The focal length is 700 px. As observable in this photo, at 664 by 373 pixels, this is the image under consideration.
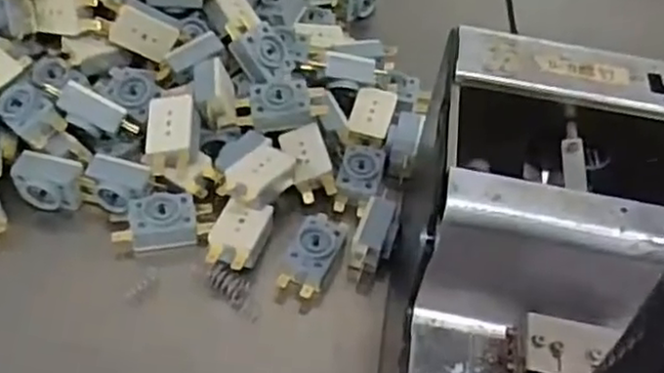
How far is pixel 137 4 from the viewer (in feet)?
1.459

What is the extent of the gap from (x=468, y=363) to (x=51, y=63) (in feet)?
1.046

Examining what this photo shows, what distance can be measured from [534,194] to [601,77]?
8.8 centimetres

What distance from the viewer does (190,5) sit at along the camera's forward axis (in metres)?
0.466

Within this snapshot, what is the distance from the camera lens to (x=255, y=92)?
0.442m

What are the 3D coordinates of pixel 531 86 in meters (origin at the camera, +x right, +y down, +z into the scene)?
(0.090, -0.045, 0.314)

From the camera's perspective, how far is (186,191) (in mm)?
420

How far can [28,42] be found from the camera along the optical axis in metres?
0.455

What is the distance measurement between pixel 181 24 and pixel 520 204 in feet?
0.970

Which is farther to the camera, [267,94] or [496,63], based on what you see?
[267,94]

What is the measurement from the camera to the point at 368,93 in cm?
47.8

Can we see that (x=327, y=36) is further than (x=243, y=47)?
Yes

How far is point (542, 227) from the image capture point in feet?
0.856

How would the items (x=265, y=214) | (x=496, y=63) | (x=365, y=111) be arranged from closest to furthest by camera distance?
(x=496, y=63), (x=265, y=214), (x=365, y=111)

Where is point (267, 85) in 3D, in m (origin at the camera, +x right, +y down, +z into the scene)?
(-0.041, -0.064, 0.445)

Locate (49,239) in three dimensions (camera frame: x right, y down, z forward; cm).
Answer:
(-16.9, 3.2, 41.9)

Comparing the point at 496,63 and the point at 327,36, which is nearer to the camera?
the point at 496,63

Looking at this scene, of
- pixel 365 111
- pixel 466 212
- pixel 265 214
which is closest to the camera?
pixel 466 212

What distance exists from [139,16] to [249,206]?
0.479 feet

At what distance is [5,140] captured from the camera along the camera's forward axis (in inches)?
16.64

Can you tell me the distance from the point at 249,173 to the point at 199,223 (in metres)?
0.048

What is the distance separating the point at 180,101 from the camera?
1.380 feet
